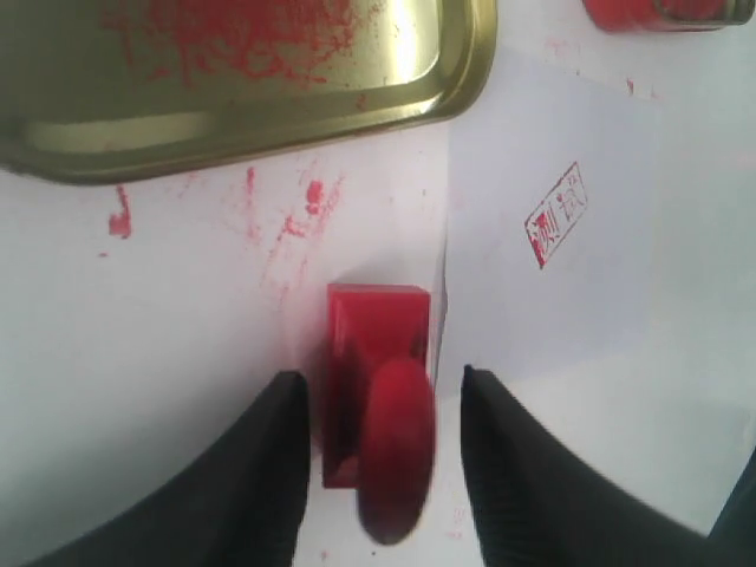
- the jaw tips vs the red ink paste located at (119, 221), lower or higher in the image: lower
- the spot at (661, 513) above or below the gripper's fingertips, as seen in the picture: below
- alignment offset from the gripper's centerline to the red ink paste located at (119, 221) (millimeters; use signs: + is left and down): (46, -42)
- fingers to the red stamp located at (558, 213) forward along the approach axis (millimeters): 97
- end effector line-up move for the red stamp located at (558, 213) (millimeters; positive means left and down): (-62, -14)
